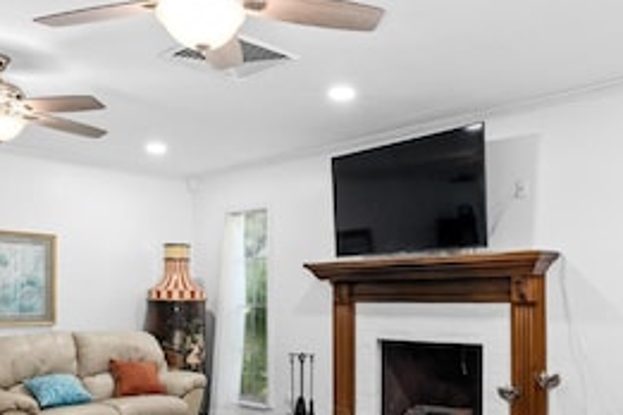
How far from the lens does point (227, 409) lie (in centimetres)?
647

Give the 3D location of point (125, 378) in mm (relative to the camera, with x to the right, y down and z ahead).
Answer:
(-1579, 1469, 5509)

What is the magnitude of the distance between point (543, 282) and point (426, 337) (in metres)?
0.99

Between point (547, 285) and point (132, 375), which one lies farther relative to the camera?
point (132, 375)

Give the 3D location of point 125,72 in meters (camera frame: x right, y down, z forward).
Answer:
(-1.09, -0.76, 4.04)

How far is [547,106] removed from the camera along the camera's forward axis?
14.8 ft

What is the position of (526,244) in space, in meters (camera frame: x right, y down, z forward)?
(1.47, 0.27, 4.50)

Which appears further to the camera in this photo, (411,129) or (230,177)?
(230,177)

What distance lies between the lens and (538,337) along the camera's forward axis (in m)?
4.27

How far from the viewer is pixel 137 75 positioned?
408 cm

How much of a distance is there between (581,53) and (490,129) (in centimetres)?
112

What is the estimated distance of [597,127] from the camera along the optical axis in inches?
168

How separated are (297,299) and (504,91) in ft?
8.66

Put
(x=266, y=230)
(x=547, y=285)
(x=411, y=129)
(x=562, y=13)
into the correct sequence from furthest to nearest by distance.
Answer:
(x=266, y=230) > (x=411, y=129) > (x=547, y=285) > (x=562, y=13)

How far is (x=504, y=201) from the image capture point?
15.3 ft

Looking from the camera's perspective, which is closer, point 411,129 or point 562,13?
point 562,13

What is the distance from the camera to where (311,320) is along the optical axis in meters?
5.85

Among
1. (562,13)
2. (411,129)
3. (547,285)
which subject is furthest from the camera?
(411,129)

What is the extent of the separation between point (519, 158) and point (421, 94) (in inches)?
32.4

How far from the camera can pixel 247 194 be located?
6607mm

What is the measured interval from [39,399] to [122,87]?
2.48 metres

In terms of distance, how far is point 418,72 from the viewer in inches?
160

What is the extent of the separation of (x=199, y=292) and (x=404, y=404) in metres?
2.37
